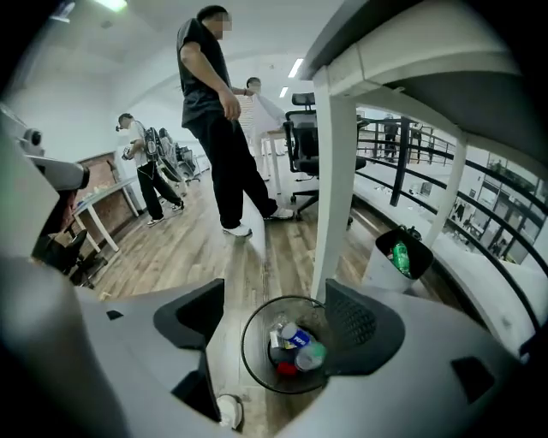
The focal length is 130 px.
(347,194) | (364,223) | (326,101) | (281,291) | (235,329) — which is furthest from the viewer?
(364,223)

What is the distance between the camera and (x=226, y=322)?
46.2 centimetres

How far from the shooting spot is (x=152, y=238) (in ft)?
3.779

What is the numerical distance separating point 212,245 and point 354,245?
3.244ft

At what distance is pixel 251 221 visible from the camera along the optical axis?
1.121 metres

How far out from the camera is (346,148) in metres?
0.170

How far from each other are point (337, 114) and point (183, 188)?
10.235 feet

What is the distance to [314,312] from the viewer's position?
17.72 inches

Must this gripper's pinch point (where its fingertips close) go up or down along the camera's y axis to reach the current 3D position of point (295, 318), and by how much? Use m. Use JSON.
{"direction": "down", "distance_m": 0.369}

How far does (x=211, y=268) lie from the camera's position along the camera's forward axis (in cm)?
74.1

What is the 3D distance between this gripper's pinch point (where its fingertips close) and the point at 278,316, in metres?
0.516

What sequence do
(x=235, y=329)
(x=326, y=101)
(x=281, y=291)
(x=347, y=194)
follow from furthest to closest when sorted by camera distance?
(x=281, y=291), (x=235, y=329), (x=347, y=194), (x=326, y=101)

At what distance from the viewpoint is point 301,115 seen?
1159mm

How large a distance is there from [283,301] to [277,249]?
1.093 ft

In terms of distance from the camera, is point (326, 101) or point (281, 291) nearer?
point (326, 101)

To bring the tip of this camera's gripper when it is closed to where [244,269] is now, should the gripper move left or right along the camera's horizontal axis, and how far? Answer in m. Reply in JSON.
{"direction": "left", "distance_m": 0.143}

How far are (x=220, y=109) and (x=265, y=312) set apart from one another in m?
0.975

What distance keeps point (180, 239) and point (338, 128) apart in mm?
1351

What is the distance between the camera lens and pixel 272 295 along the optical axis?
55.4cm

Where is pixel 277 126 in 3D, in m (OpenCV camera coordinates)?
(0.077, -0.958, 1.233)

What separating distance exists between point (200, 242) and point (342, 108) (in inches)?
45.00

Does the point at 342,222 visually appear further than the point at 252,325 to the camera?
No

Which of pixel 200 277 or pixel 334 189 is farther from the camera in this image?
pixel 200 277

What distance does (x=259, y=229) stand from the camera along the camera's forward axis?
3.292 ft

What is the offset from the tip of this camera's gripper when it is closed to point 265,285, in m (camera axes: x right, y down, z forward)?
(-0.017, 0.298, 0.500)

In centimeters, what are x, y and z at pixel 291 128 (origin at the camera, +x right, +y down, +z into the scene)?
(14.6, -60.9, 80.8)

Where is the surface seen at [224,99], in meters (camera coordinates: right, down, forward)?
(-0.205, -0.518, 0.448)
